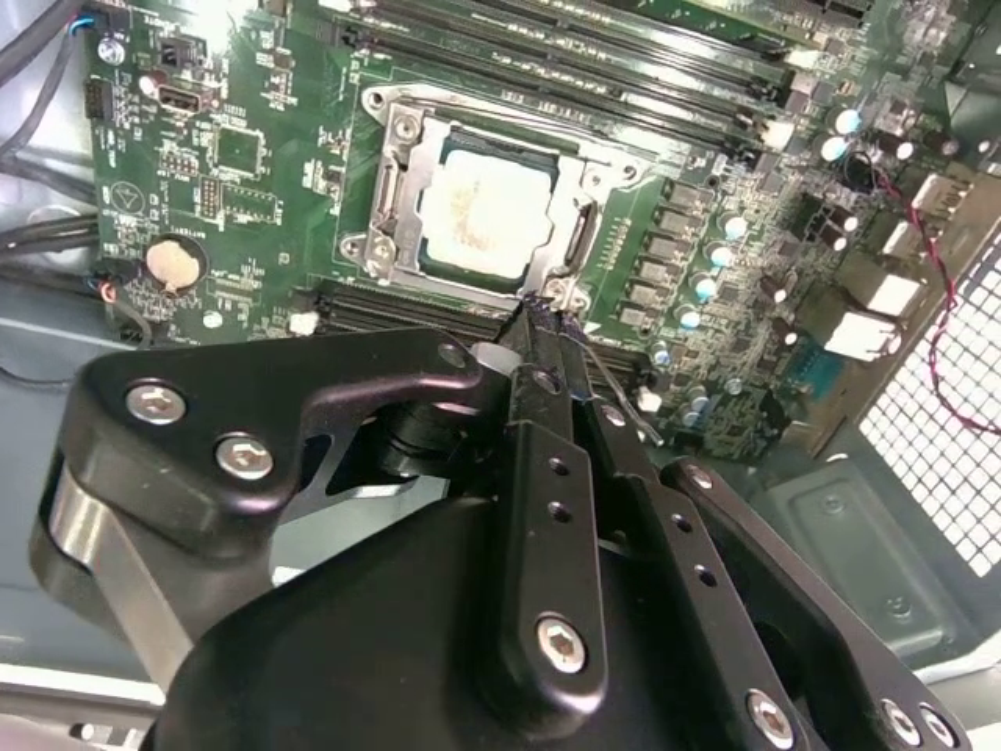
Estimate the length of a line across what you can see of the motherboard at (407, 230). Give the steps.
Actual span ≈ 31.9 cm
Edges: (100, 230), (948, 230)
Span in the image = 948 - 100 = 848 px
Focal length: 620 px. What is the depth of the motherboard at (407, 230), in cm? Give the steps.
Distance from the camera = focal length × actual span / span in the image = 620 × 31.9 / 848 = 23.3 cm
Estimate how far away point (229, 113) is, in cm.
21.6
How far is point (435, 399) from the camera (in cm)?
10.4
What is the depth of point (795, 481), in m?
0.25
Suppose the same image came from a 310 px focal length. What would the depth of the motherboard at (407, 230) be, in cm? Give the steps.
Distance from the camera = focal length × actual span / span in the image = 310 × 31.9 / 848 = 11.7 cm
